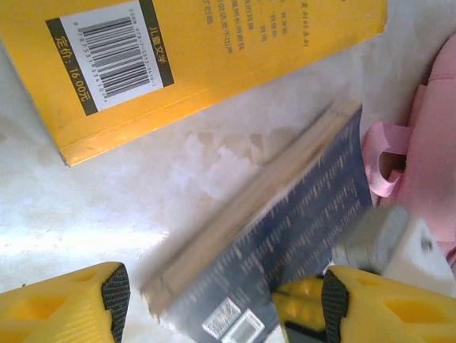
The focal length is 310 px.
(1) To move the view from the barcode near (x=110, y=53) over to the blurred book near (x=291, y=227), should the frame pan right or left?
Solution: right
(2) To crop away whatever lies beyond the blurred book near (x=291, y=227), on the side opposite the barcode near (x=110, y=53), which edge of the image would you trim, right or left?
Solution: right
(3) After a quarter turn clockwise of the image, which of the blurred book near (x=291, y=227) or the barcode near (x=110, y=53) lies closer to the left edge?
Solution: the blurred book
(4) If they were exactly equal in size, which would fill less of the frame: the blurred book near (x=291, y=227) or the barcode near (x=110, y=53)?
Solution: the blurred book
